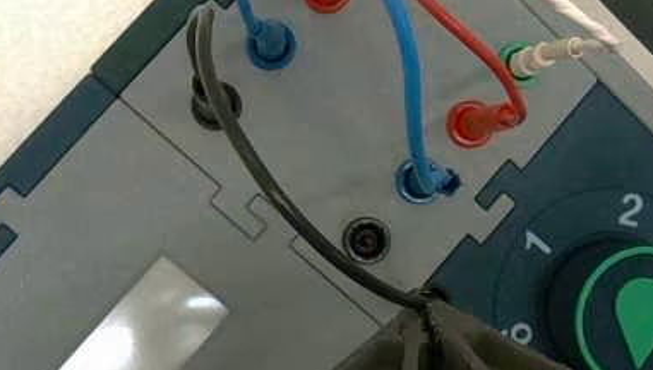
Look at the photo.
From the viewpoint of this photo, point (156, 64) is 20 centimetres away.
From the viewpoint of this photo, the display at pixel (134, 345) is 20 centimetres away.
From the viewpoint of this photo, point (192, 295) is 21 centimetres away.
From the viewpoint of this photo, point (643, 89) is 22 centimetres away.
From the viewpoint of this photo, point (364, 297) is 21 centimetres away.
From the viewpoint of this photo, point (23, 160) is 20 centimetres away.
